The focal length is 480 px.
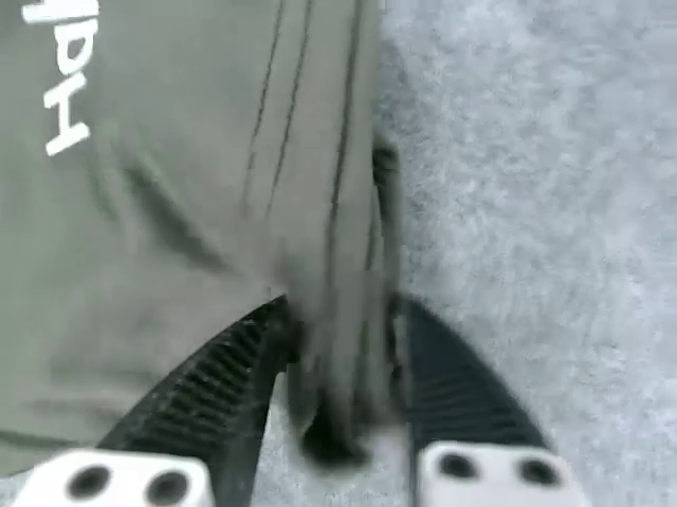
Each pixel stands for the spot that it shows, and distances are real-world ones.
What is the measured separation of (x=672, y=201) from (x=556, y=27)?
0.083 metres

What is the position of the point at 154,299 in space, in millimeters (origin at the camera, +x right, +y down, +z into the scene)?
(-63, 19, 170)

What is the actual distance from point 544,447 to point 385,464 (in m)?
0.138

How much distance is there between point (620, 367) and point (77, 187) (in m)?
0.224

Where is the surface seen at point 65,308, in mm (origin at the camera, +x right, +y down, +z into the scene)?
(-92, 21, 166)

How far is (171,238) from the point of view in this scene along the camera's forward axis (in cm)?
16.3

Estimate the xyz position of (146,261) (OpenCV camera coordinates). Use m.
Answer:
(-0.064, 0.005, 0.165)

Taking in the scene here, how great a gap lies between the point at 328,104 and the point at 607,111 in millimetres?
102

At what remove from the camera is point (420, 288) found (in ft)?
0.611

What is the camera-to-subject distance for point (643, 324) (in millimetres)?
201

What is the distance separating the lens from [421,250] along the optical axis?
0.182 metres

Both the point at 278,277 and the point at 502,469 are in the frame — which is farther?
the point at 278,277

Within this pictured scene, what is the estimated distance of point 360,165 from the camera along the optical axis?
0.157 m

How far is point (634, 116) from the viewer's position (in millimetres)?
174

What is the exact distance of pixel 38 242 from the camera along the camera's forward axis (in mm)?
161

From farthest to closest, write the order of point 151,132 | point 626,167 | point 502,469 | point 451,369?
point 626,167
point 151,132
point 451,369
point 502,469

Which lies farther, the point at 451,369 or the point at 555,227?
the point at 555,227

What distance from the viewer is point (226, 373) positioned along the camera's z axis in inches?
3.92

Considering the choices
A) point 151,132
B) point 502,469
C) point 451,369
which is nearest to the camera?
point 502,469

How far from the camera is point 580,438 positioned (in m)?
0.216

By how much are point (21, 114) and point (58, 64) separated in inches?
0.82

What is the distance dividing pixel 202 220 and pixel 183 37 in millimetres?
56

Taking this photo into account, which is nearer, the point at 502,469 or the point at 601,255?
the point at 502,469
